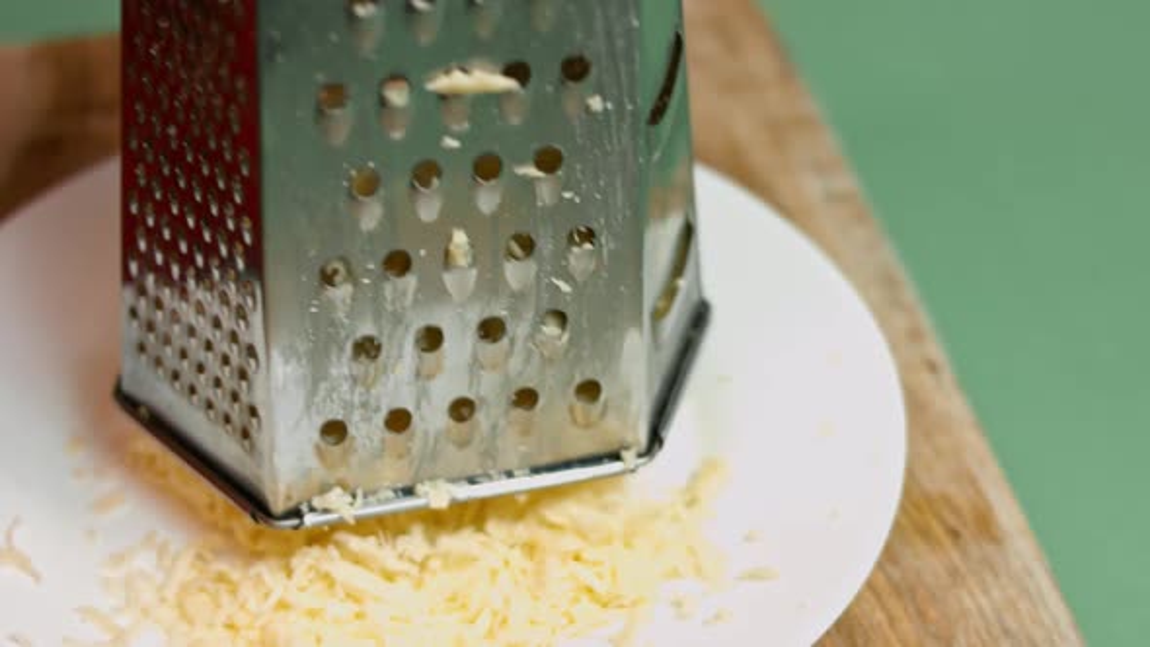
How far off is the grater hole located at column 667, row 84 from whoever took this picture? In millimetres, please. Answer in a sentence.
The grater hole located at column 667, row 84 is at a depth of 548 millimetres.
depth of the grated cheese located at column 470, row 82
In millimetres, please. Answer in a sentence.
The z-distance from the camera to the grated cheese located at column 470, row 82 is 512 millimetres.
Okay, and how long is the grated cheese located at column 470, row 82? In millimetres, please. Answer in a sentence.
The actual length of the grated cheese located at column 470, row 82 is close to 19 millimetres.
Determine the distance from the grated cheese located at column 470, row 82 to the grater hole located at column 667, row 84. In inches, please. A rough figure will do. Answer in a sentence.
The vector from the grated cheese located at column 470, row 82 to the grater hole located at column 667, row 84 has a length of 2 inches.
